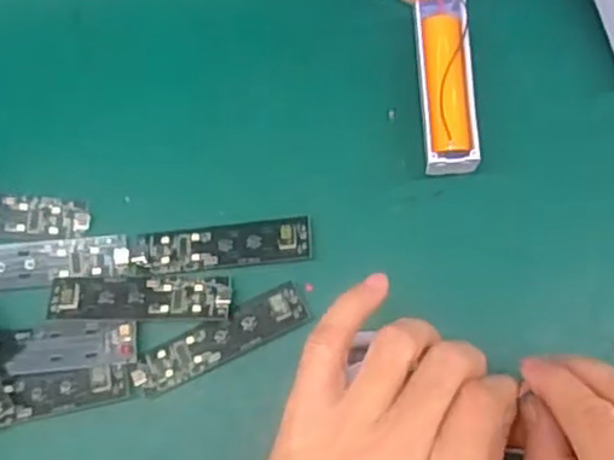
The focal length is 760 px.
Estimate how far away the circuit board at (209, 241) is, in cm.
39.2
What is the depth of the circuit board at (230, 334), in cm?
38.4
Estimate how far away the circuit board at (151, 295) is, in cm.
38.6
